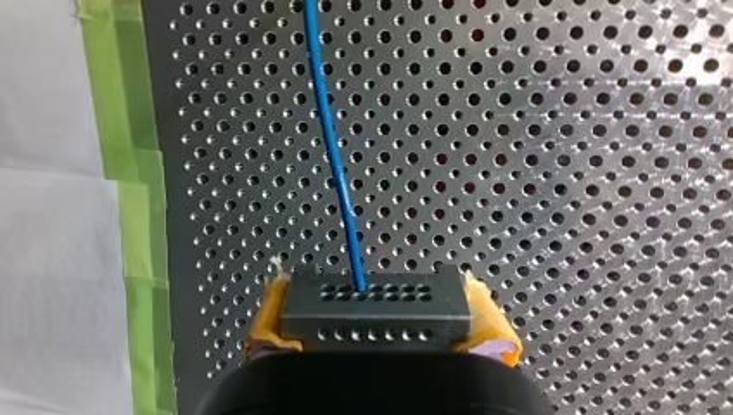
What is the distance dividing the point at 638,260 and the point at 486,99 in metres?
0.152

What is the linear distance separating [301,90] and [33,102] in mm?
220

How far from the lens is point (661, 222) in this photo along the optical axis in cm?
34.9

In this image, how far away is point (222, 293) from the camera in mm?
424

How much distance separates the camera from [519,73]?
0.338 m

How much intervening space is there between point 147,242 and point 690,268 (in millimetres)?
403

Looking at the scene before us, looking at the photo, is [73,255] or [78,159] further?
[73,255]

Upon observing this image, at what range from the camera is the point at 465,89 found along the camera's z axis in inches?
13.64

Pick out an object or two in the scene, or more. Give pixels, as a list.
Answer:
- connector [376,300]

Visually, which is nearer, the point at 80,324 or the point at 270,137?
the point at 270,137

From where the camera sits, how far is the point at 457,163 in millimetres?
361

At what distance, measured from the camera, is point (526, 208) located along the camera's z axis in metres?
0.361

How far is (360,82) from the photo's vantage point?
1.173 ft

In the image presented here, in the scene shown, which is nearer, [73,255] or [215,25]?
[215,25]

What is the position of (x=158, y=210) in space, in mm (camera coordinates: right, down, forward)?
(-167, -10, 413)

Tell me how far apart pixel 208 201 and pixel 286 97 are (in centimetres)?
10.6

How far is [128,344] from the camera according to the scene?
0.457 meters

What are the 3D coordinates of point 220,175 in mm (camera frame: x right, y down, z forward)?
(-113, -35, 396)
